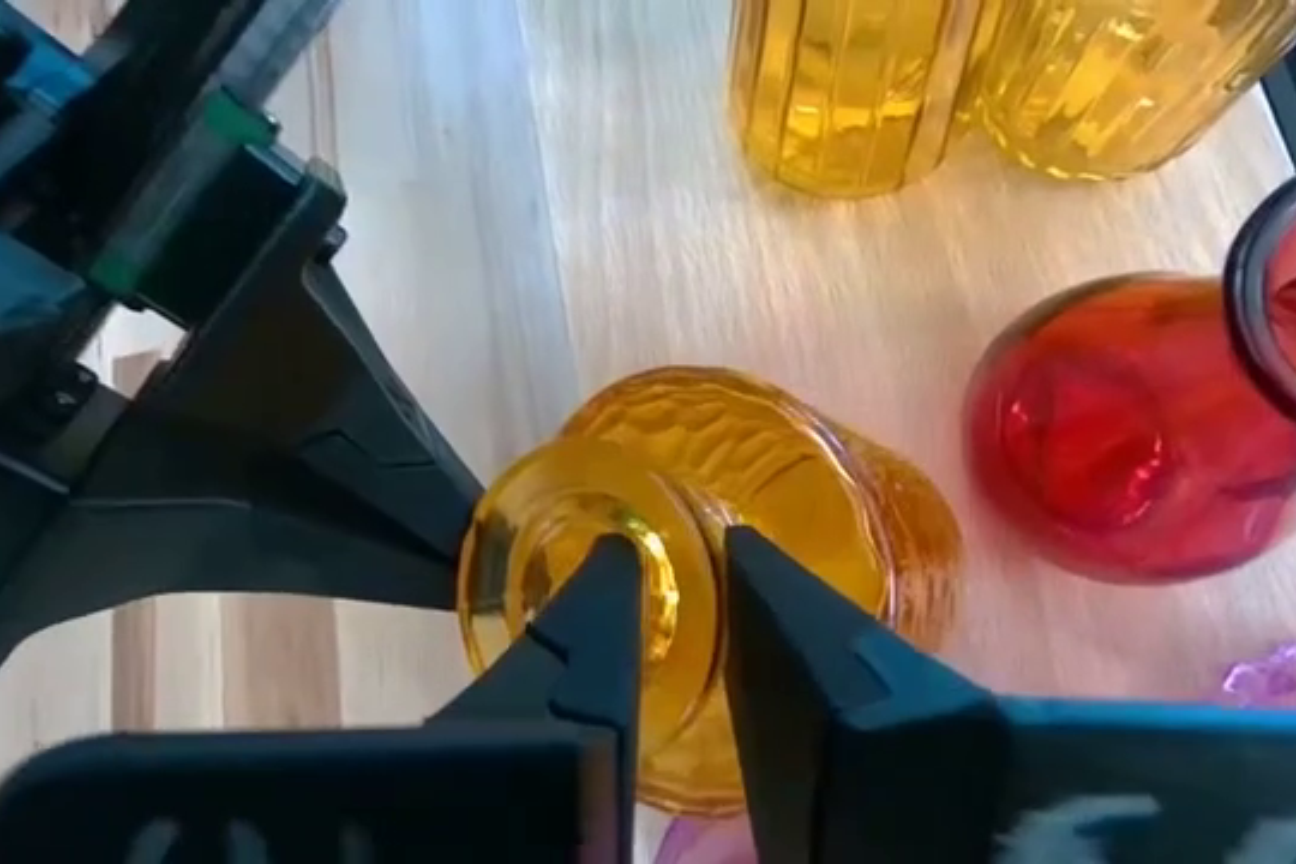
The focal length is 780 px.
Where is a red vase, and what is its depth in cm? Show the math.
Location: (1160, 421)
Edge pixels: (1141, 275), (1273, 544)
Apparent span = √((1273 − 1141)² + (544 − 275)²) = 300 px
Actual span ≈ 5.8 cm
Distance = focal length × actual span ÷ apparent span = 780 × 5.8 ÷ 300 = 15.1 cm
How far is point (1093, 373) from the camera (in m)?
0.162
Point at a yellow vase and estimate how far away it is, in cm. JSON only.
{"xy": [692, 454], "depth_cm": 11.6}
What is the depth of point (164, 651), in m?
0.280
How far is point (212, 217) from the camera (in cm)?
9.6
